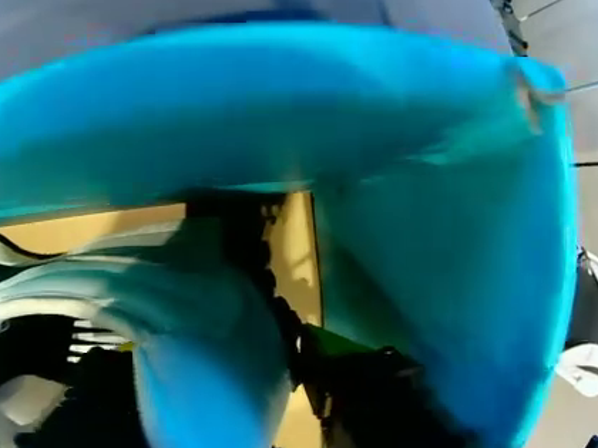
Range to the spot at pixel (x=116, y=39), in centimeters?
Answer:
It's 13.4 cm away.
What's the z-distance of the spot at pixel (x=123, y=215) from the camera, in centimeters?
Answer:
Depth: 13.9 cm.
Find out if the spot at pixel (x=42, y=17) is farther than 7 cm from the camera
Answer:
yes
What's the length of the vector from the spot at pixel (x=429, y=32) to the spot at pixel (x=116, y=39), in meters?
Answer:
Approximately 0.221 m.
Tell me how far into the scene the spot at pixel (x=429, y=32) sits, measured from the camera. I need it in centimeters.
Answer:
Roughly 18.0 cm from the viewpoint.
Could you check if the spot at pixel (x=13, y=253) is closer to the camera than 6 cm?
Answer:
no
